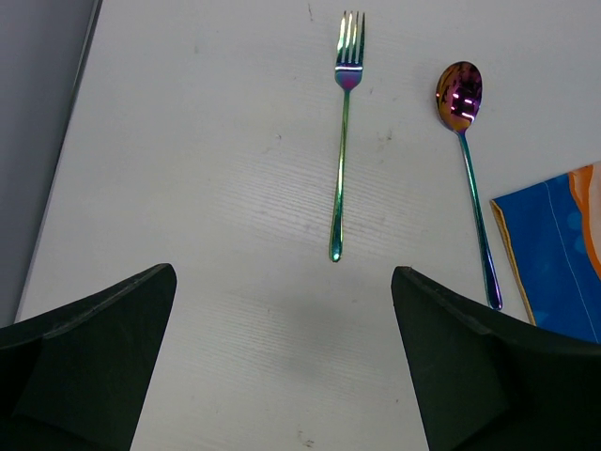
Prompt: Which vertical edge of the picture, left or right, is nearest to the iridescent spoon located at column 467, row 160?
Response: Right.

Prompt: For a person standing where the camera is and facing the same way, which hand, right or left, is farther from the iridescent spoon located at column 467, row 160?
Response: Left.

